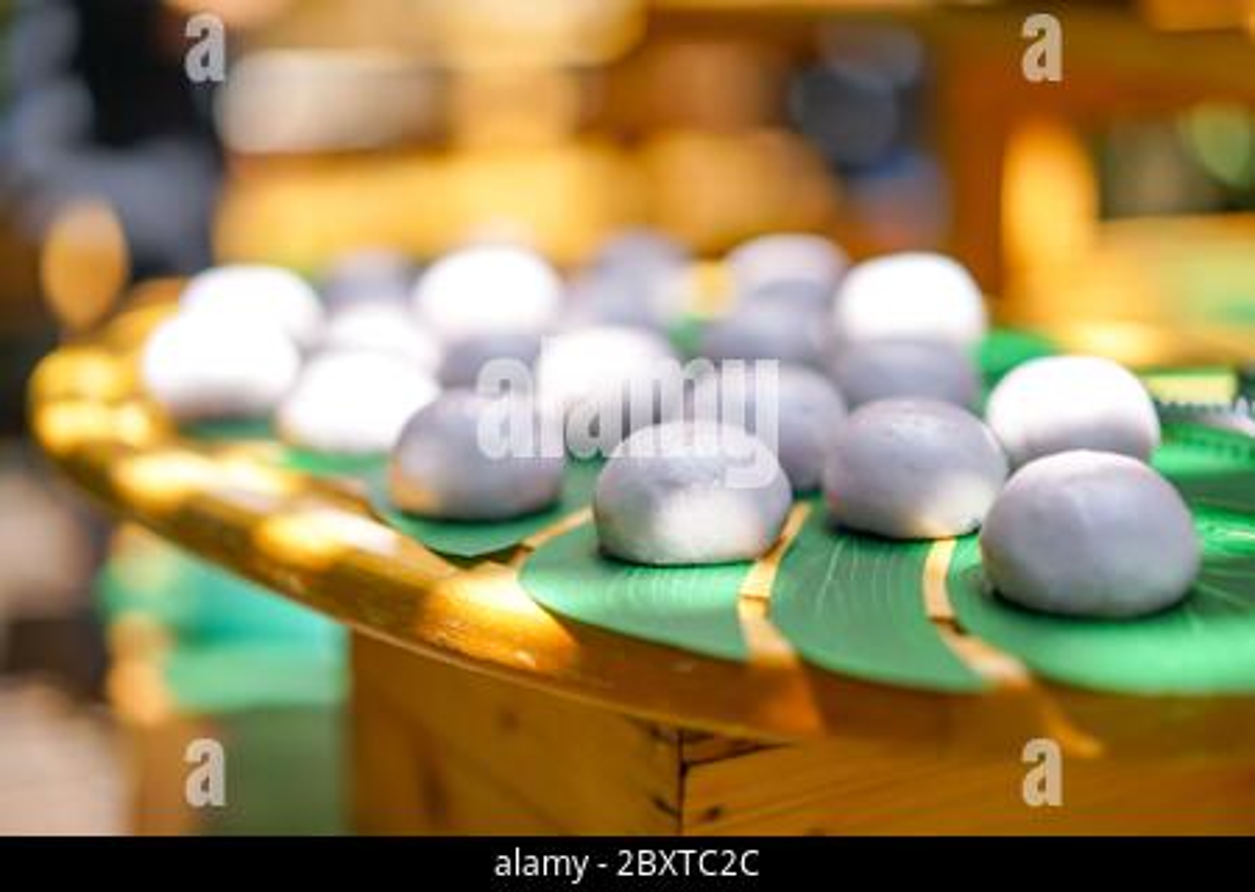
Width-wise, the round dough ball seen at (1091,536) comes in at 6 centimetres.
